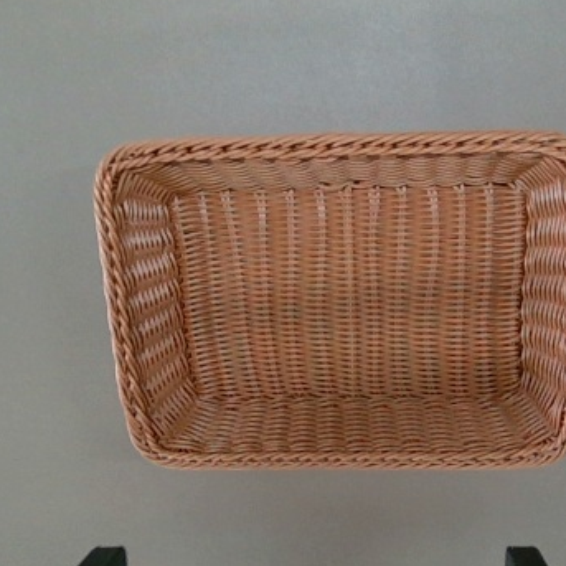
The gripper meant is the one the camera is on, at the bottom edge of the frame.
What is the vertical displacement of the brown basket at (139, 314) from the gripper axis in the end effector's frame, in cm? 3.8cm up
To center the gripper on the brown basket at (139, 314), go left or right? Left
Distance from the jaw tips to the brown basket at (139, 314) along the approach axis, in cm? 31.4cm
